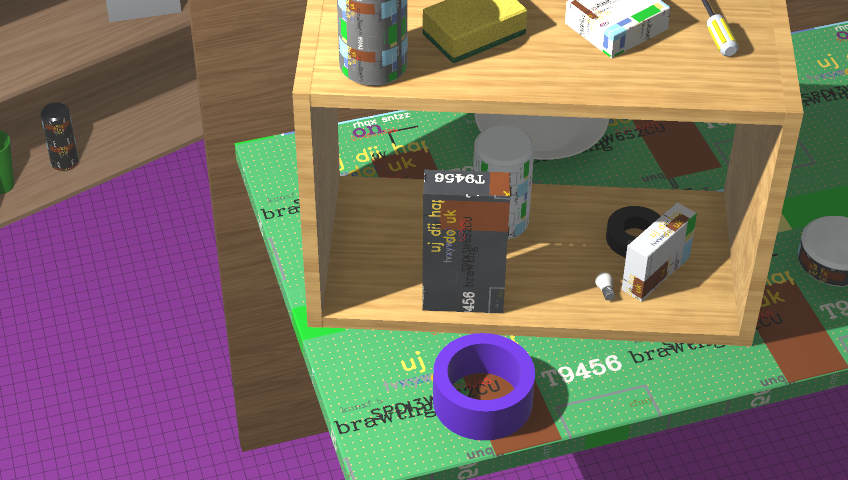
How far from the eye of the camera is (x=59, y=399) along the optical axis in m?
2.84

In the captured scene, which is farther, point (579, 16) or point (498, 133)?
point (498, 133)

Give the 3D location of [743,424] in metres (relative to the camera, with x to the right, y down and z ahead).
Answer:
(0.534, 0.309, 2.810)

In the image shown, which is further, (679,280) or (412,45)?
(679,280)

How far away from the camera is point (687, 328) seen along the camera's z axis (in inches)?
71.51

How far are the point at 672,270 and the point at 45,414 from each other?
4.393 feet

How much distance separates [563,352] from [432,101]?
36.3 cm

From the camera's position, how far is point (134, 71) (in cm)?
341.1

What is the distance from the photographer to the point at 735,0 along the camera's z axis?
1.70 m

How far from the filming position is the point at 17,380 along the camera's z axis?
2.87 m

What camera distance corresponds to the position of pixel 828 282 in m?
1.88

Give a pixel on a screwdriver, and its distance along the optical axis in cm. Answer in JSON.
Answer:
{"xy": [721, 32], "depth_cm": 163.7}

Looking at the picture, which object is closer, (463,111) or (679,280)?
(463,111)

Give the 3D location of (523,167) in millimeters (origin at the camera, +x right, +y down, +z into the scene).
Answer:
(109, -79, 1833)

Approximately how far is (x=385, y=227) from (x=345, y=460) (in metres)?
0.32

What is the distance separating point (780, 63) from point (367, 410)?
549 mm

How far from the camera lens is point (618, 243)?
1.88 meters

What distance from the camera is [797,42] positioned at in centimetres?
218.6
